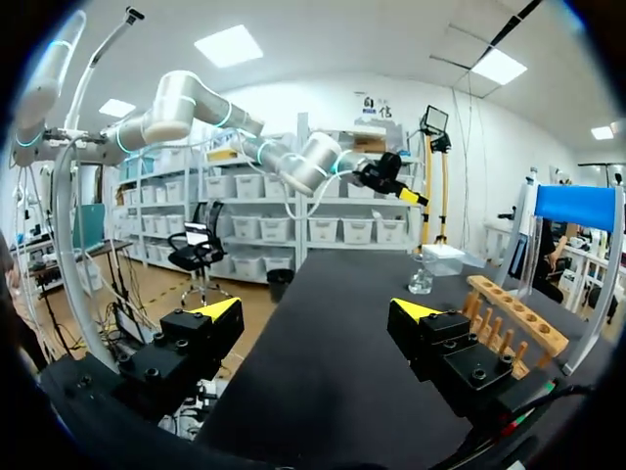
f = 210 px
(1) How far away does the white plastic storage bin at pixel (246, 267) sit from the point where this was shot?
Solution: 205.0 cm
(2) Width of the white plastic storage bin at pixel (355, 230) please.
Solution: 25.3 cm
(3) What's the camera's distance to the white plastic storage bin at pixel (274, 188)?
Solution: 195.0 cm
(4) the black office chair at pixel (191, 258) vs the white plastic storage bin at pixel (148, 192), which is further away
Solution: the white plastic storage bin
